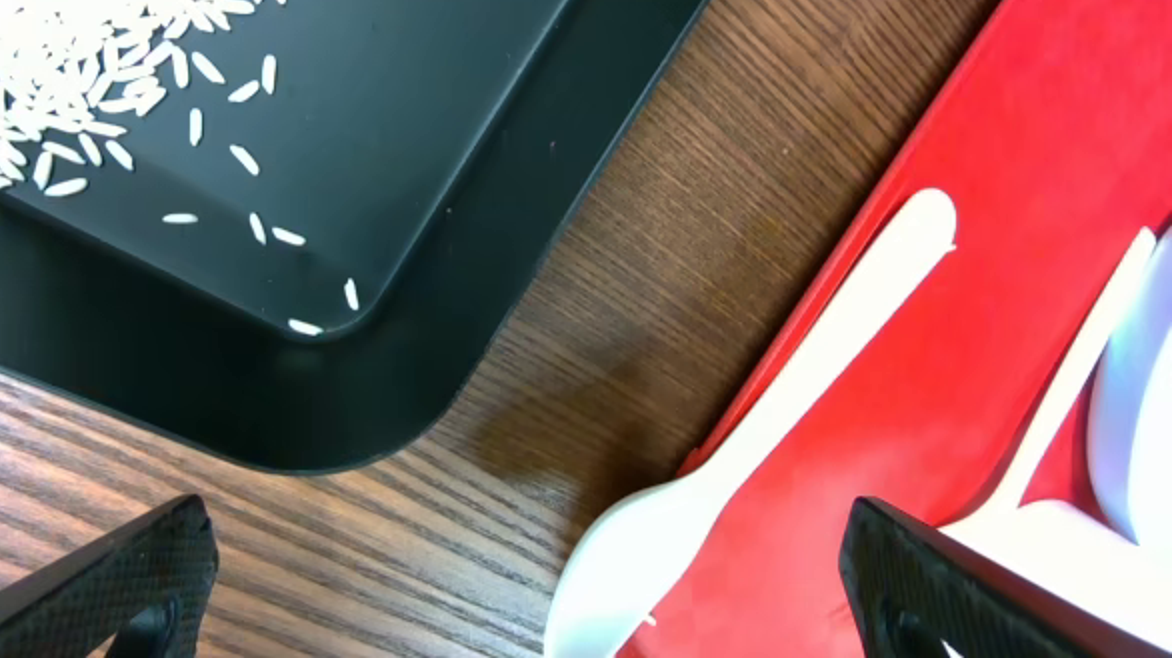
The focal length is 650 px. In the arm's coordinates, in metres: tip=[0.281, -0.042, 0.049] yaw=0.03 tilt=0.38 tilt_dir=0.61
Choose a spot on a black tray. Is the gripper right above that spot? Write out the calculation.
Black tray: pixel (27, 295)
Going straight down, the gripper lands at: (445, 379)
Gap right in the image ≈ -0.071 m
Gap up in the image ≈ 0.030 m
Image right, in the arm's axes = (cos(yaw), sin(yaw)) = (cos(0.03), sin(0.03)) = (1.000, 0.030)
Image up, in the arm's axes = (-sin(yaw), cos(yaw)) = (-0.030, 1.000)
Move = gap right * image right + gap up * image up = -0.071 * (1.000, 0.030) + 0.030 * (-0.030, 1.000) = (-0.072, 0.028) m
Target = tip + move = (0.281, -0.042) + (-0.072, 0.028) = (0.209, -0.014) m
Length of the move = sqrt((-0.072)^2 + 0.028^2) = 0.077 m
Lined up (within 0.02 m)? 0.077 >= 0.02, so no
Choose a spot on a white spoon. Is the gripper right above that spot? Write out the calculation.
White spoon: pixel (641, 545)
Going straight down, the gripper lands at: (445, 379)
Gap right in the image ≈ 0.039 m
Gap up in the image ≈ -0.035 m
Image right, in the arm's axes = (cos(yaw), sin(yaw)) = (cos(0.03), sin(0.03)) = (1.000, 0.030)
Image up, in the arm's axes = (-sin(yaw), cos(yaw)) = (-0.030, 1.000)
Move = gap right * image right + gap up * image up = 0.039 * (1.000, 0.030) + (-0.035) * (-0.030, 1.000) = (0.040, -0.034) m
Target = tip + move = (0.281, -0.042) + (0.040, -0.034) = (0.321, -0.076) m
Length of the move = sqrt(0.040^2 + (-0.034)^2) = 0.052 m
Lined up (within 0.02 m)? 0.052 >= 0.02, so no
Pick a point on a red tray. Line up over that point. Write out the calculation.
Red tray: pixel (1041, 141)
Going straight down, the gripper lands at: (445, 379)
Gap right in the image ≈ 0.177 m
Gap up in the image ≈ 0.056 m
Image right, in the arm's axes = (cos(yaw), sin(yaw)) = (cos(0.03), sin(0.03)) = (1.000, 0.030)
Image up, in the arm's axes = (-sin(yaw), cos(yaw)) = (-0.030, 1.000)
Move = gap right * image right + gap up * image up = 0.177 * (1.000, 0.030) + 0.056 * (-0.030, 1.000) = (0.175, 0.061) m
Target = tip + move = (0.281, -0.042) + (0.175, 0.061) = (0.456, 0.019) m
Length of the move = sqrt(0.175^2 + 0.061^2) = 0.185 m
Lined up already (within 0.02 m)? 0.185 >= 0.02, so no
